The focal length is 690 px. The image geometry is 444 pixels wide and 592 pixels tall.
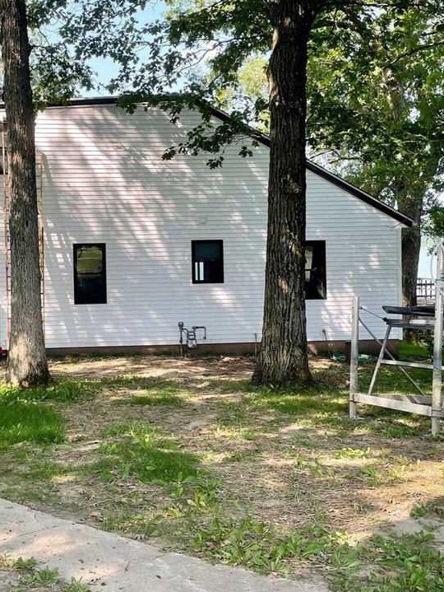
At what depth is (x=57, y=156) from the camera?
15440 mm

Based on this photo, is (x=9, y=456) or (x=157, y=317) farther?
(x=157, y=317)

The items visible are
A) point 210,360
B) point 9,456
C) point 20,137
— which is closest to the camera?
point 9,456

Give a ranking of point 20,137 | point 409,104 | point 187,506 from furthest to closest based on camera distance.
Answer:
point 409,104
point 20,137
point 187,506

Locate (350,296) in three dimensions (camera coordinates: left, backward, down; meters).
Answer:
(-3.02, -16.92, -0.02)

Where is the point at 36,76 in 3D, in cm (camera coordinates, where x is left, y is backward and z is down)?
(351, -1242, -414)

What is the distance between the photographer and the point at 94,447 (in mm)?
7395

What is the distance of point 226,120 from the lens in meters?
13.3

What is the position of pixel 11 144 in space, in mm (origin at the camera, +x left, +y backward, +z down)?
(3333, -10466, -2397)

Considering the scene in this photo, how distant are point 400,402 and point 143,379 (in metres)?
5.66

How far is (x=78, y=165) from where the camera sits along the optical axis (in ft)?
51.1

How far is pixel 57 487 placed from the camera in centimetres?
600

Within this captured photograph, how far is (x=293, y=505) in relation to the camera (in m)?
5.62

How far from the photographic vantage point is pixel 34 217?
35.0ft

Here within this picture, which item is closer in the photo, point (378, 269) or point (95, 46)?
point (95, 46)

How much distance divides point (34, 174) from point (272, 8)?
4.73 meters

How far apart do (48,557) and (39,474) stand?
200 cm

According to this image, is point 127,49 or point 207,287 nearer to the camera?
point 127,49

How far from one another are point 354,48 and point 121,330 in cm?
816

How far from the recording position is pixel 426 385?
12.1 meters

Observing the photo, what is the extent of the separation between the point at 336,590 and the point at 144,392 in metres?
7.30

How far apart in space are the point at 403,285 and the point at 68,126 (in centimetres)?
1056

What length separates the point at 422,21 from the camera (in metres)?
16.6
